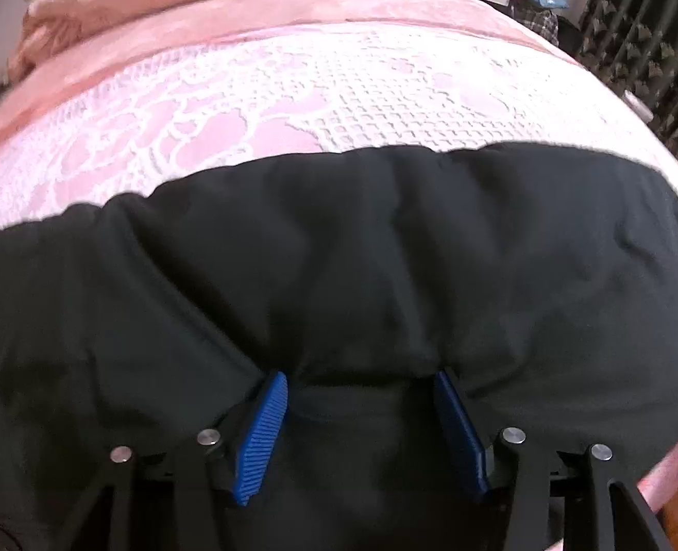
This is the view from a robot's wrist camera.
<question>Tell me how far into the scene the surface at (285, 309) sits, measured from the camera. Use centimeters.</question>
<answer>Depth: 10.9 centimeters.</answer>
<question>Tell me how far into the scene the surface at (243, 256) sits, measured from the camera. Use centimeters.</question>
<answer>About 11.3 centimeters.</answer>
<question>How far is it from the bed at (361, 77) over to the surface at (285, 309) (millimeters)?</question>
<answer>About 261 millimeters, straight-line.</answer>
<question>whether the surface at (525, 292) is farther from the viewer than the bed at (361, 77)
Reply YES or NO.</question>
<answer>NO.</answer>
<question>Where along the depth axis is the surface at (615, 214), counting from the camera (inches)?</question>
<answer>It's roughly 5.0 inches from the lens.</answer>
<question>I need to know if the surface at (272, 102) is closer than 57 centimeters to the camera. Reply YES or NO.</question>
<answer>YES.</answer>
